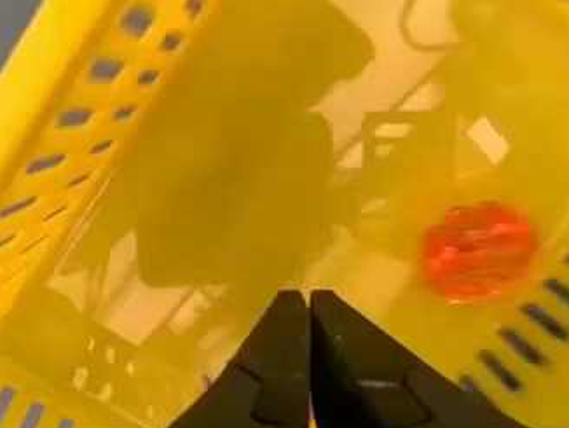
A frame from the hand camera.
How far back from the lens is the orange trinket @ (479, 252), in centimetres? 11.9 centimetres
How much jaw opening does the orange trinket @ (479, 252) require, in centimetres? 2.6 centimetres
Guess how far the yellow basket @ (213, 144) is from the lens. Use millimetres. 111 millimetres
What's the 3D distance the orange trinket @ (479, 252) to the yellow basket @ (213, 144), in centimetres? 6.0 centimetres
